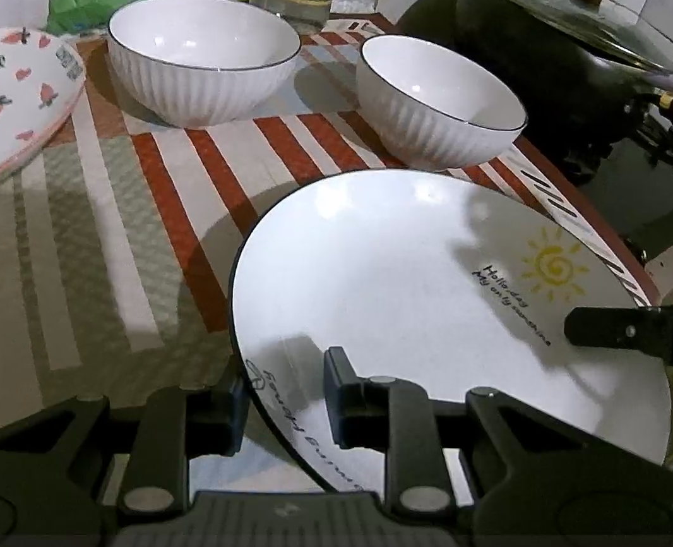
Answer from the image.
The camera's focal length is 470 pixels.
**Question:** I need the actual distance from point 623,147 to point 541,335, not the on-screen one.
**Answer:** Best guess: 57.9 centimeters.

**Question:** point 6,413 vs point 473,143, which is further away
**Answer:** point 473,143

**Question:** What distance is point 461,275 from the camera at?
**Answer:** 23.5 centimeters.

